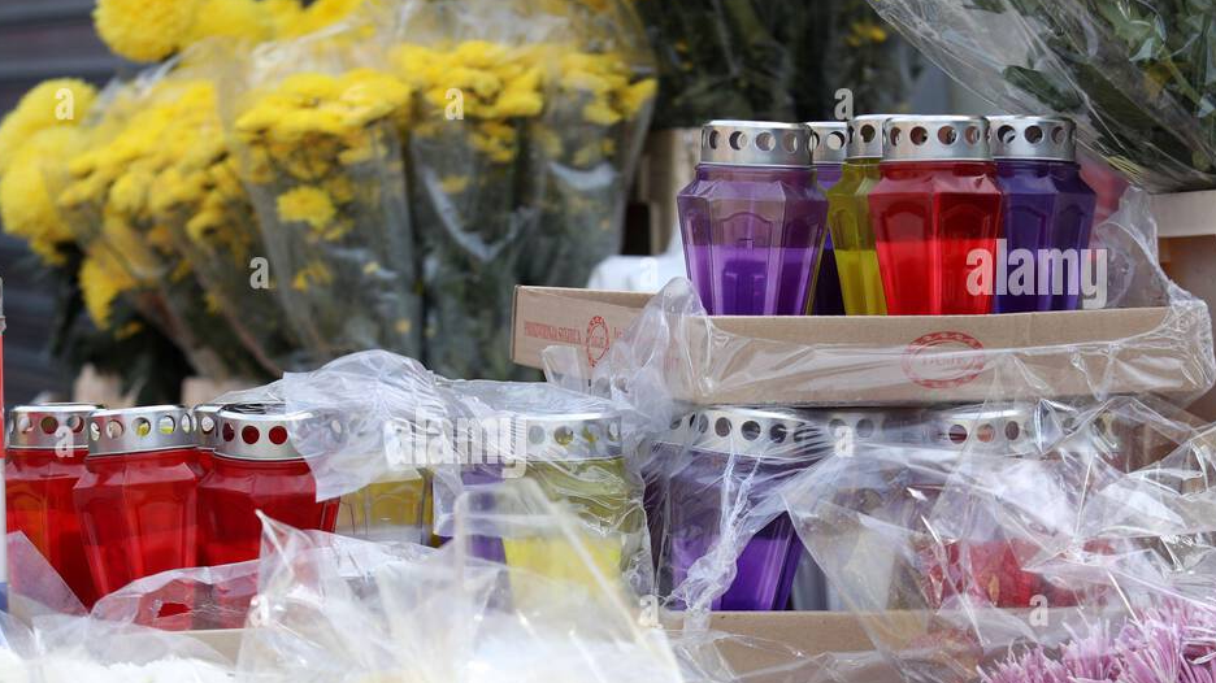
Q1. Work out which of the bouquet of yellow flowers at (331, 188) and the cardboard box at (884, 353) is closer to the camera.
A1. the cardboard box

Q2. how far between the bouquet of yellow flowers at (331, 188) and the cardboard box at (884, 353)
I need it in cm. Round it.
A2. 76 cm

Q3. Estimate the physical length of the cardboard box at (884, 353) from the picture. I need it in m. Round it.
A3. 0.38 m

